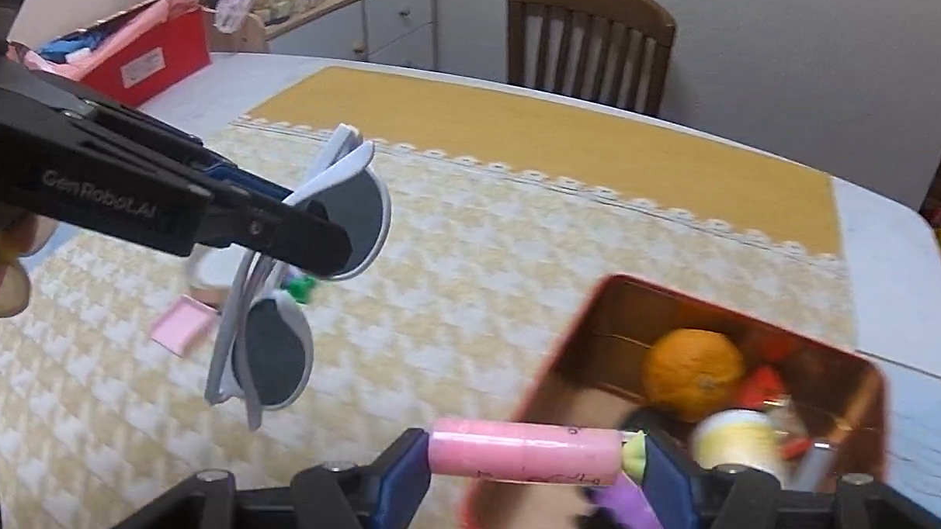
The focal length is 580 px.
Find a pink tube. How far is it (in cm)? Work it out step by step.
Location: (474, 448)
Opposite edges: (523, 482), (527, 424)
Apparent span = √((527 - 523)² + (482 - 424)²) = 58 px
Real span ≈ 1.5 cm
Depth = focal length · real span / apparent span = 580 · 1.5 / 58 = 15.0 cm
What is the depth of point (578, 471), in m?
0.141
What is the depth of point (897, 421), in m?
0.345
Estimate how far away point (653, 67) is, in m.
1.065
